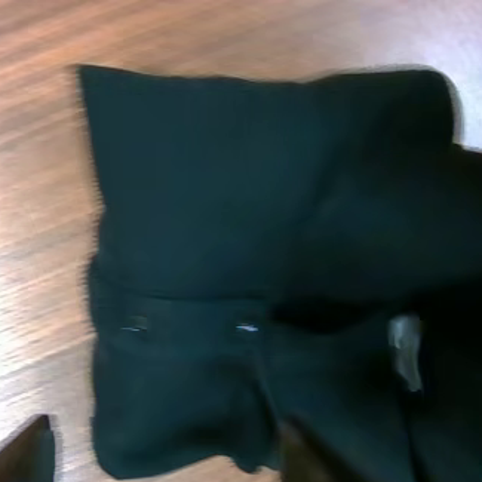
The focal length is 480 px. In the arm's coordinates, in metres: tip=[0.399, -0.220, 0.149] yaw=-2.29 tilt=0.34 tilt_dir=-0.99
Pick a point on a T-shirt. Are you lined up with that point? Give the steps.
T-shirt: at (260, 223)
Going straight down, the gripper lands at: (141, 296)
Offset right in the image ≈ 0.060 m
Offset up in the image ≈ 0.038 m
Image right, in the arm's axes = (cos(yaw), sin(yaw)) = (cos(-2.29), sin(-2.29)) = (-0.659, -0.752)
Image up, in the arm's axes = (-sin(yaw), cos(yaw)) = (0.752, -0.659)
Move = offset right * image right + offset up * image up = 0.060 * (-0.659, -0.752) + 0.038 * (0.752, -0.659) = (-0.011, -0.070) m
Target = tip + move = (0.399, -0.220) + (-0.011, -0.070) = (0.388, -0.290) m
Distance to move = sqrt((-0.011)^2 + (-0.070)^2) = 0.071 m
Lined up (within 0.02 m)? 0.071 >= 0.02, so no
